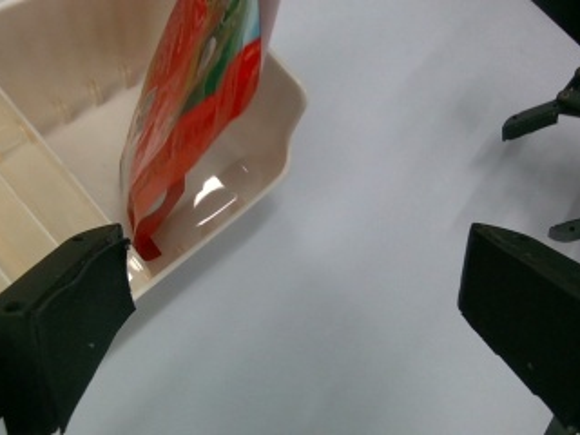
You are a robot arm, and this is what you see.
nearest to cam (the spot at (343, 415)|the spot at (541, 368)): The spot at (541, 368)
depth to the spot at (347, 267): 28.9 cm
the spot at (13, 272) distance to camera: 21.6 cm
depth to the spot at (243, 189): 27.8 cm
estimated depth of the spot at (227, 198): 27.3 cm
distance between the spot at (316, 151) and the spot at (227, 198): 8.3 cm
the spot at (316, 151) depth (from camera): 30.9 cm
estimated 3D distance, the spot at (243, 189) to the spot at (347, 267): 9.3 cm
